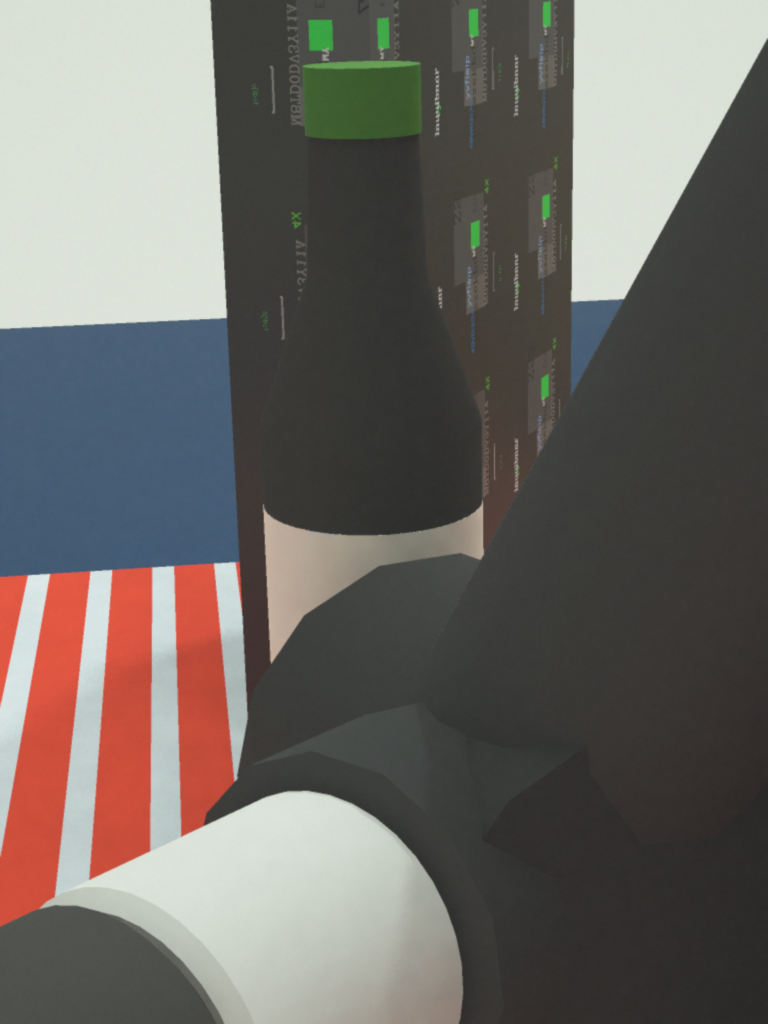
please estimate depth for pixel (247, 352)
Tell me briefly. The picture puts pixel (247, 352) at a depth of 558 mm.
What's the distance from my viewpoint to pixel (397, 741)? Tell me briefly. The distance from the camera to pixel (397, 741) is 344 mm.
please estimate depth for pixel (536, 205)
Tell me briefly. Pixel (536, 205) has a depth from the camera of 649 mm.
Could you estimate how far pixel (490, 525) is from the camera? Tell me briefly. Measured from the camera, pixel (490, 525) is 643 mm away.
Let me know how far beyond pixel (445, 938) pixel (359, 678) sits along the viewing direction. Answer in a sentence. From the camera, pixel (359, 678) is more distant than pixel (445, 938) by 70 mm.
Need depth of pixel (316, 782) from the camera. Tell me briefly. Measured from the camera, pixel (316, 782) is 337 mm away.
